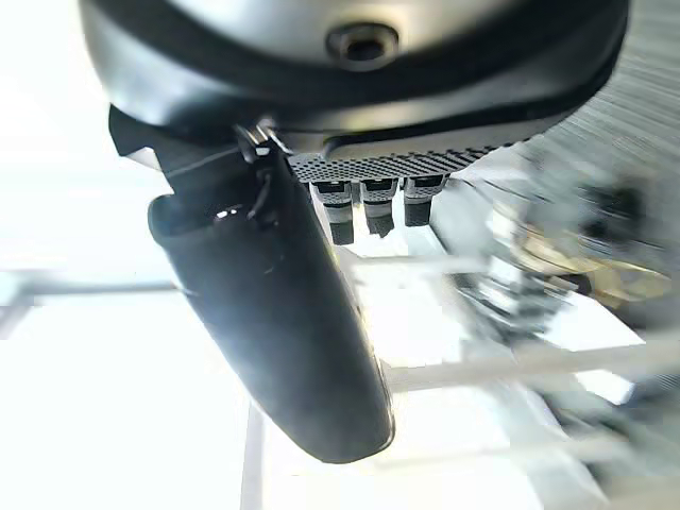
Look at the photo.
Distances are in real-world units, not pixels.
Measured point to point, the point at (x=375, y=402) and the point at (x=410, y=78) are 3.4 inches apart.
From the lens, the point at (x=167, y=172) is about 2.2 inches away.
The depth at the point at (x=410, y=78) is 1.8 inches.
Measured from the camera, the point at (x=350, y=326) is 3.3 inches away.
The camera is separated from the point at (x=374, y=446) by 4.1 inches.
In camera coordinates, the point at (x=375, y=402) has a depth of 3.9 inches.
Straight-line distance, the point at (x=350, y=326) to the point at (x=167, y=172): 2.1 inches.
